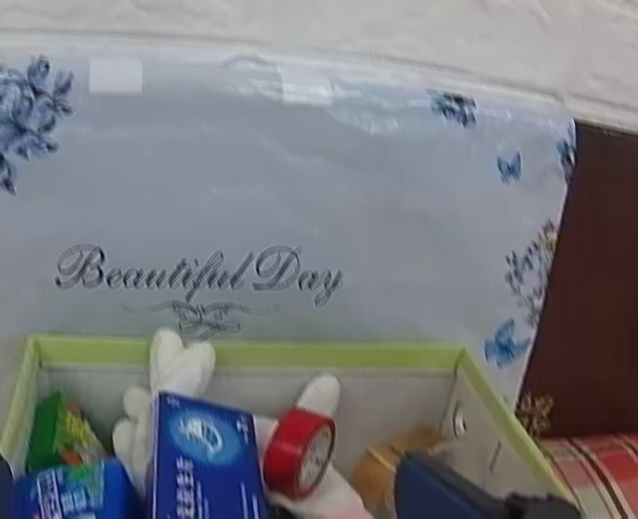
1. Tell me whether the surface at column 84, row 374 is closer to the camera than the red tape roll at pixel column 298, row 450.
no
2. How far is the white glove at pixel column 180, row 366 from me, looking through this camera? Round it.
38 cm
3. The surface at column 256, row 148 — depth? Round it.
39 cm
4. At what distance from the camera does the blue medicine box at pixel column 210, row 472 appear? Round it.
32 cm
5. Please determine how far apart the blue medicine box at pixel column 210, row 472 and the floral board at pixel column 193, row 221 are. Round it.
14 cm
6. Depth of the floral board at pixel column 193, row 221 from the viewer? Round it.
39 cm
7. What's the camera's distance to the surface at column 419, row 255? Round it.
43 cm
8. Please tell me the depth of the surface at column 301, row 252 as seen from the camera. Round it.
41 cm
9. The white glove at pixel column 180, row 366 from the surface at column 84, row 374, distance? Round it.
7 cm
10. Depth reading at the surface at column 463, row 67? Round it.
42 cm
